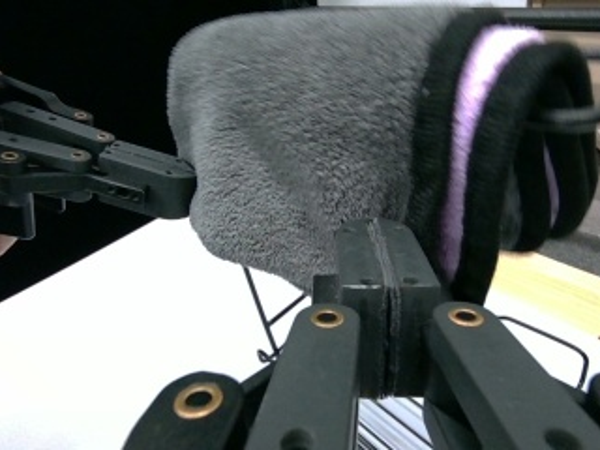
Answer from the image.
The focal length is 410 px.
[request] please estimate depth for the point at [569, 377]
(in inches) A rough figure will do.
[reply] 12 in
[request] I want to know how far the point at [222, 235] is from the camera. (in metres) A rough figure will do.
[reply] 0.17 m
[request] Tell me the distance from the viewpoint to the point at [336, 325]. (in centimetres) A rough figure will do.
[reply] 7 cm
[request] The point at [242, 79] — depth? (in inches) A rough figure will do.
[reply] 6 in
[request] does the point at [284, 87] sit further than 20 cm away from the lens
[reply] no
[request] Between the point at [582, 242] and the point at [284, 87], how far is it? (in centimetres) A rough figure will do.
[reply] 142 cm
